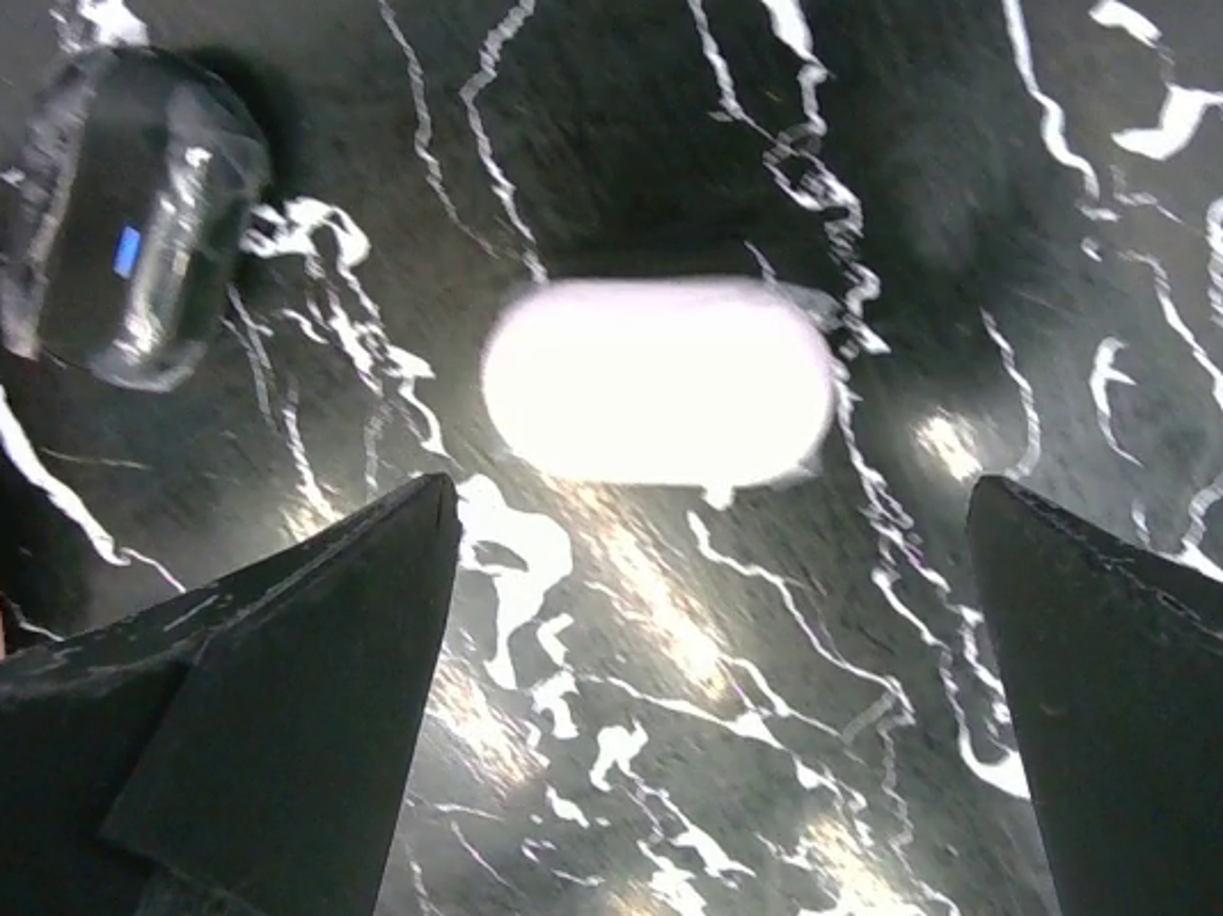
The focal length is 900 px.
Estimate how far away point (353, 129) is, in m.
0.177
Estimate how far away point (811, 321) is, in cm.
17.0
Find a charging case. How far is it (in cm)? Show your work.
Position in the image: (658, 383)
Endpoints: (482, 390), (834, 390)
Size in pixels = 834 - 482 = 352 px
Physical size ≈ 6.8 cm
Depth = focal length × physical size / size in pixels = 900 × 6.8 / 352 = 17.4 cm
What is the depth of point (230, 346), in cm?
19.5
